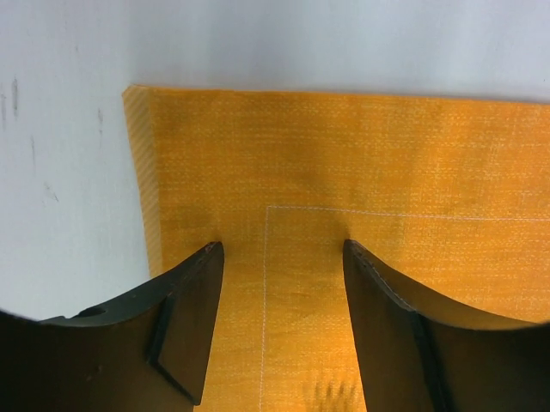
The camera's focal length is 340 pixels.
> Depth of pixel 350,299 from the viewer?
133 mm
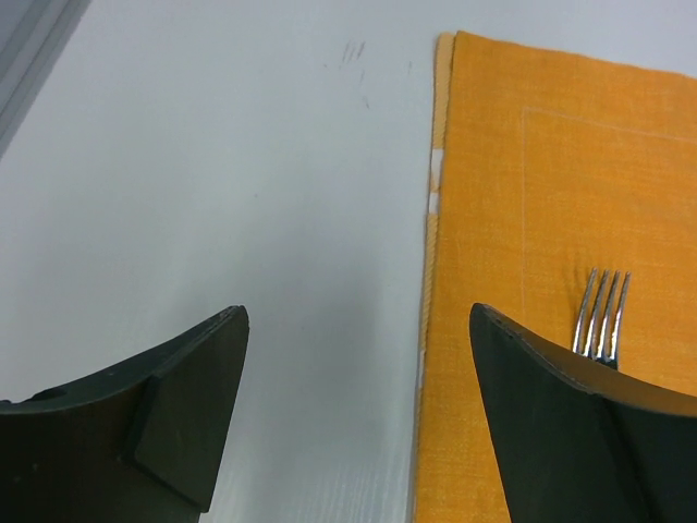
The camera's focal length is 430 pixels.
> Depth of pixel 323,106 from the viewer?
249 mm
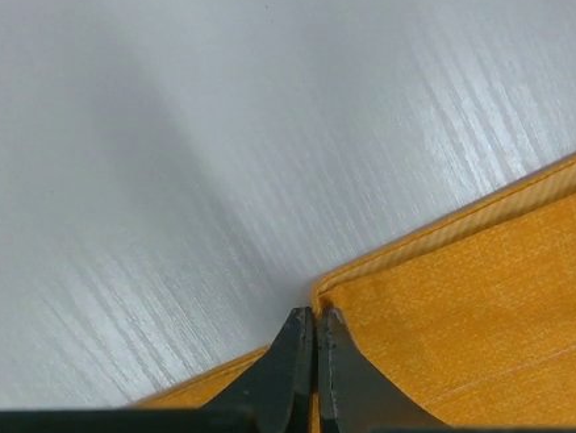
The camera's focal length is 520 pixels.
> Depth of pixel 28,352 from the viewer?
145 mm
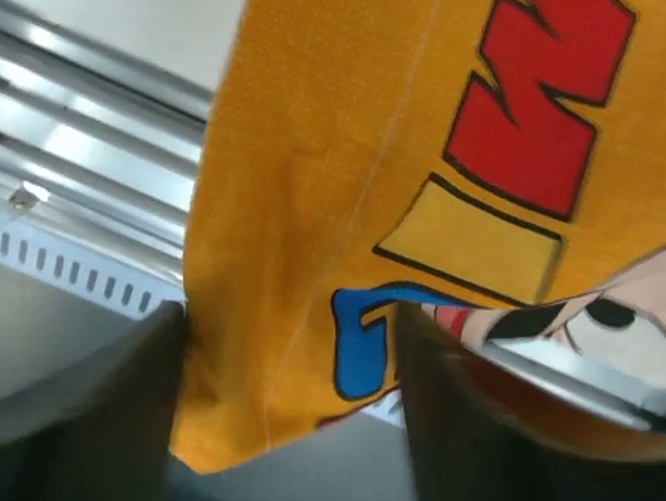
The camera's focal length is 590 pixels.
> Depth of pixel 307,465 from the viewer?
414 mm
